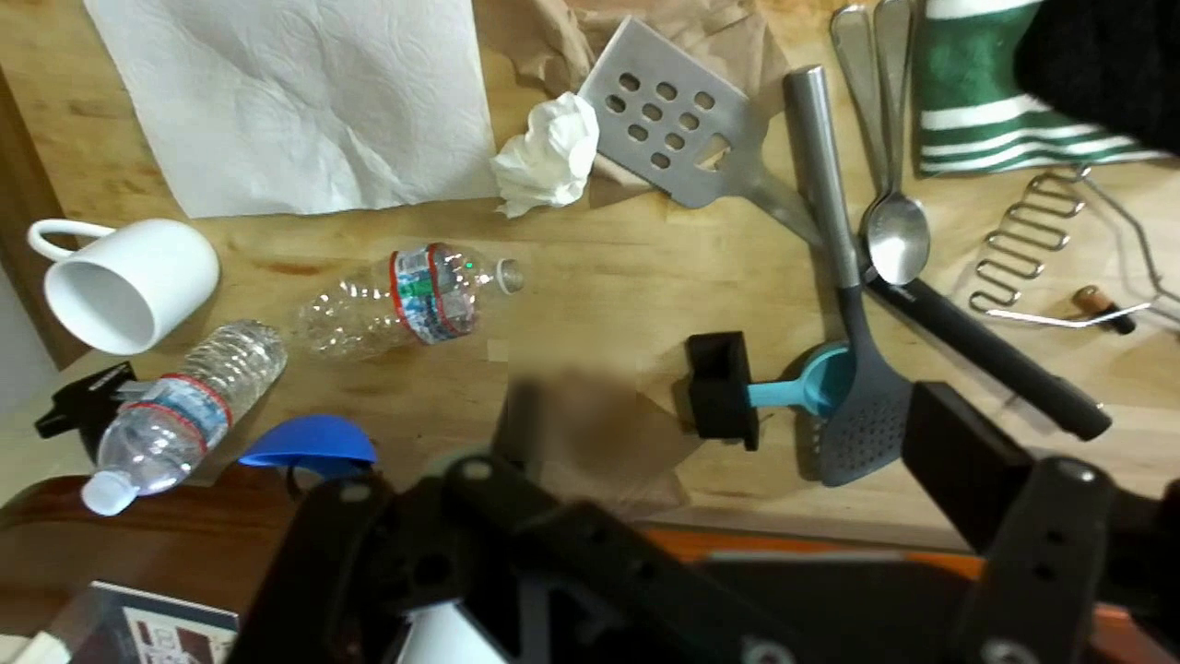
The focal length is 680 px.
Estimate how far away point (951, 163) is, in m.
0.456
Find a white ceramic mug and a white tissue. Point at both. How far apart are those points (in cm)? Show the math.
White ceramic mug: pixel (149, 266), depth ≈ 50.0 cm
White tissue: pixel (542, 162), depth ≈ 46.6 cm
Difference in the image plane ≈ 30.0 cm
Depth difference = 50.0 - 46.6 = 3.4 cm
Total distance = √(difference in the image plane² + depth difference²) = √(30.0² + 3.4²) = 30.2 cm
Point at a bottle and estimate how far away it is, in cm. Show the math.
Location: (166, 430)
Edge pixels: (88, 507), (268, 327)
Span in the image = √((268 - 88)² + (507 - 327)²) = 255 px
Physical span ≈ 19.7 cm
Depth = focal length × physical span / span in the image = 680 × 19.7 / 255 = 52.5 cm
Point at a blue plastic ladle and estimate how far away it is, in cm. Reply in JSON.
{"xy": [817, 390], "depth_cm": 54.4}
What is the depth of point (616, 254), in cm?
53.4
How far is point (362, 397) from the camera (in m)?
0.641
